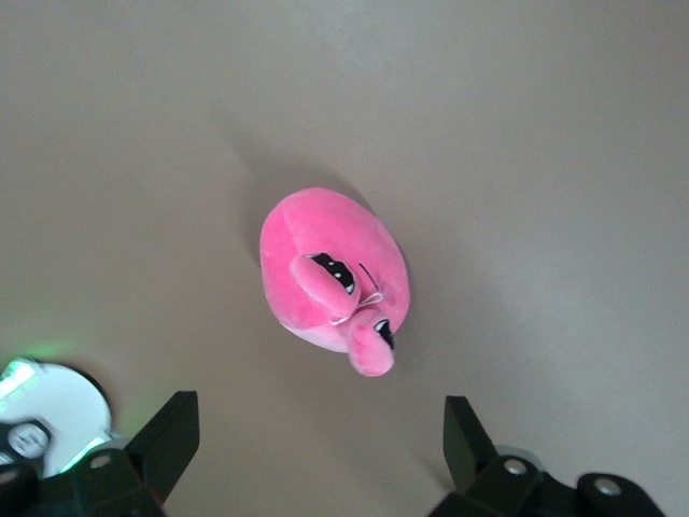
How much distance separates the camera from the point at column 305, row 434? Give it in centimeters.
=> 59.3 centimeters.
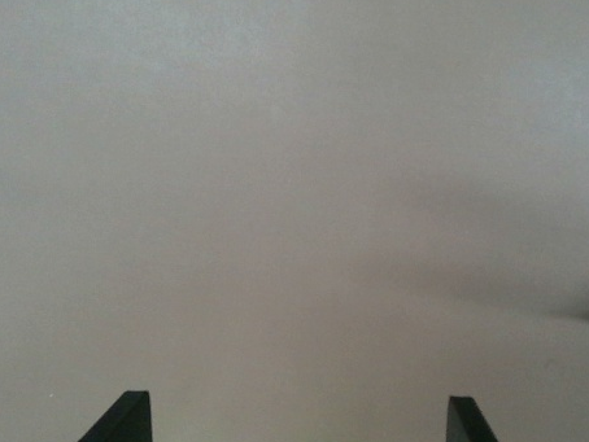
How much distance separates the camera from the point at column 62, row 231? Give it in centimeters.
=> 65.1 centimeters.
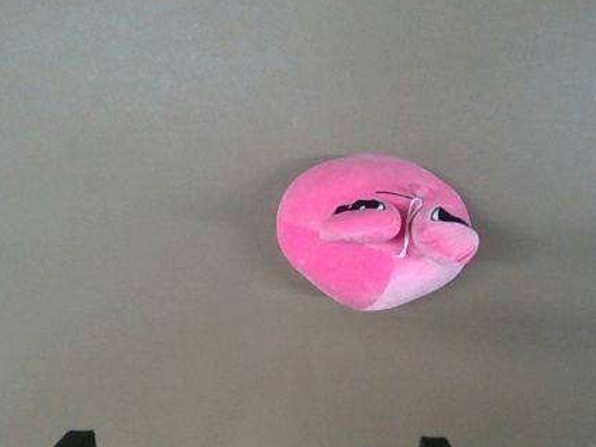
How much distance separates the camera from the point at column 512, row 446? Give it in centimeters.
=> 62.5 centimeters.
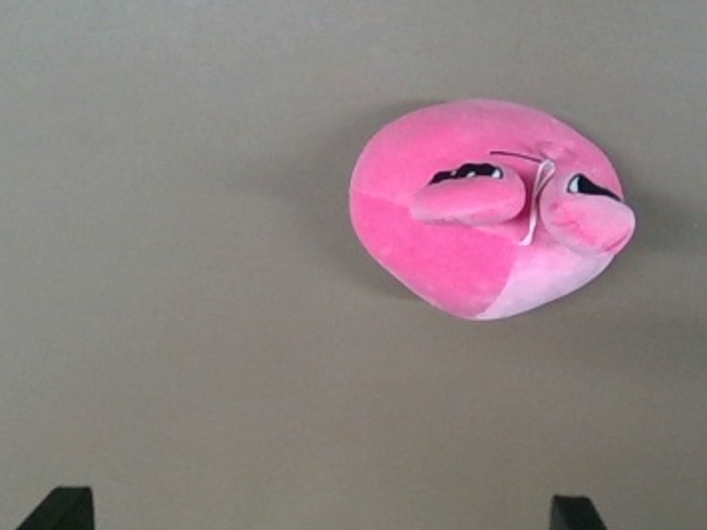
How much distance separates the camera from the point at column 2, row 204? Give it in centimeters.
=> 63.4 centimeters.
